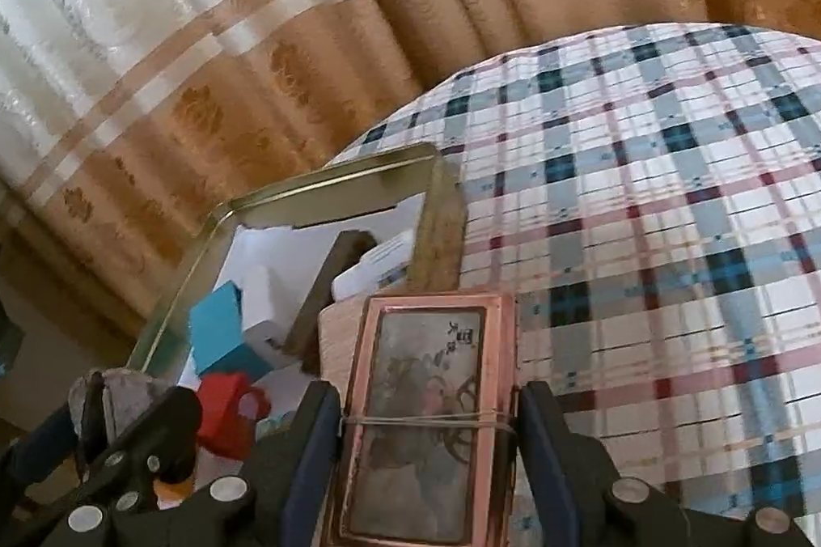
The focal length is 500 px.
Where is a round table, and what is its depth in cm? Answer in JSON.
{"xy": [783, 290], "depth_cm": 18.4}
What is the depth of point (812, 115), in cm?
22.6
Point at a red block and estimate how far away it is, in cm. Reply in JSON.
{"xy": [230, 413], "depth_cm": 23.9}
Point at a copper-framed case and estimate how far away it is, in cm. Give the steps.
Location: (420, 427)
Endpoints: (345, 419), (512, 439)
Span in the image = √((512 − 345)² + (439 − 419)²) = 168 px
True span ≈ 3.9 cm
Distance = focal length × true span ÷ span in the image = 500 × 3.9 ÷ 168 = 11.6 cm
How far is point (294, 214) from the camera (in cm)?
37.2
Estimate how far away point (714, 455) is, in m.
0.16
